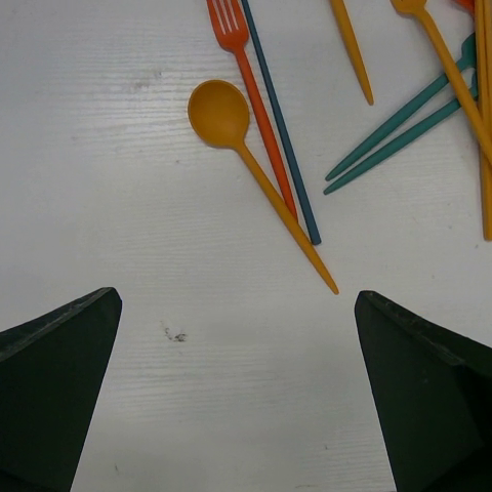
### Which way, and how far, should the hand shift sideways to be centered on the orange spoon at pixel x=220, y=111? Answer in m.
left by 0.017 metres

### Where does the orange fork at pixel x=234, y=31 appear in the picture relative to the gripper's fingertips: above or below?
above

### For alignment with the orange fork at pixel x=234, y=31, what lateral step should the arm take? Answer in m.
left by 0.008 metres

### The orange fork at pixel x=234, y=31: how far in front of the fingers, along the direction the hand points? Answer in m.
0.212 metres

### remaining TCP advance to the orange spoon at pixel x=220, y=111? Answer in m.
0.168 metres

